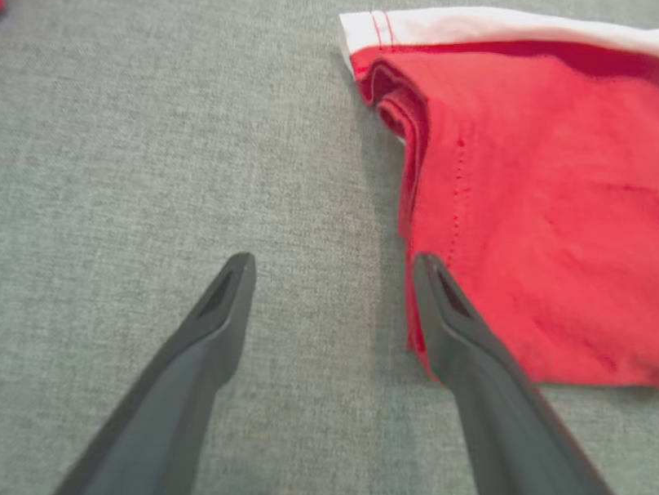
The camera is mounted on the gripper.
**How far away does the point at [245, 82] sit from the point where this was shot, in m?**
0.144

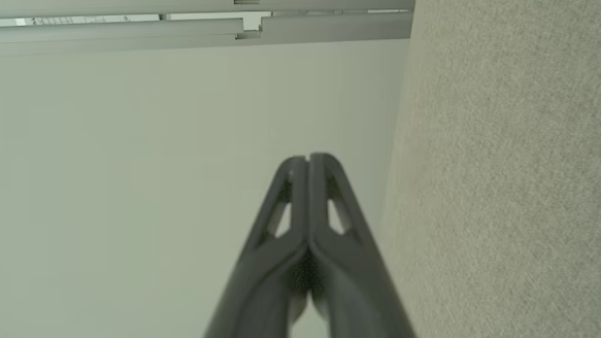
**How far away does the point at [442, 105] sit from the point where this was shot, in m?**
0.352

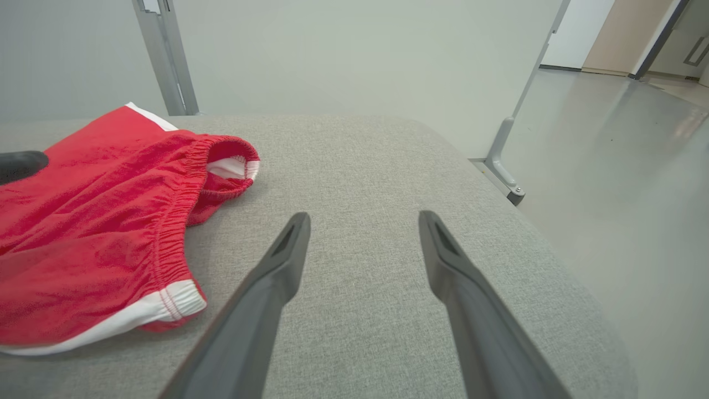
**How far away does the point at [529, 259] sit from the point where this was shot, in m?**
0.260

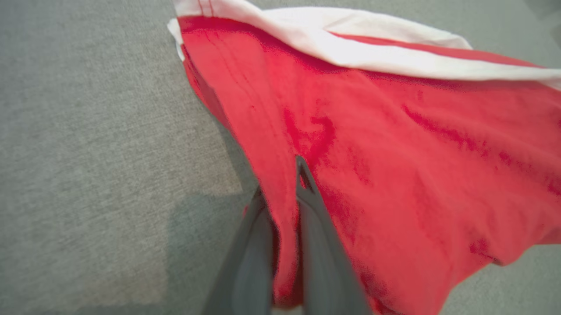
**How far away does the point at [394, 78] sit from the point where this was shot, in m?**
0.146

